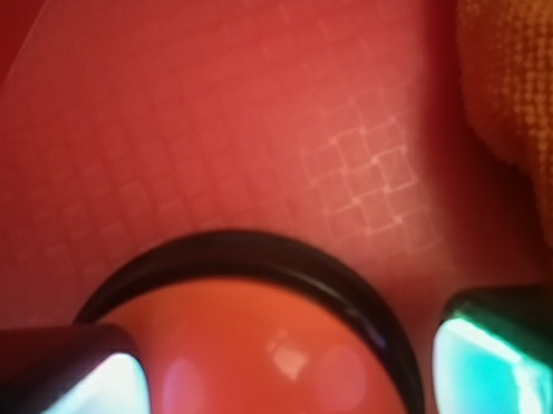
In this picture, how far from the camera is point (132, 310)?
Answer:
6.8 centimetres.
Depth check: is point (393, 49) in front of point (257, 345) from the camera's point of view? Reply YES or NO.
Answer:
NO.
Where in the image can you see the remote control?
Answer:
I can't find the remote control in this picture.
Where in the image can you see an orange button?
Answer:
(272, 396)
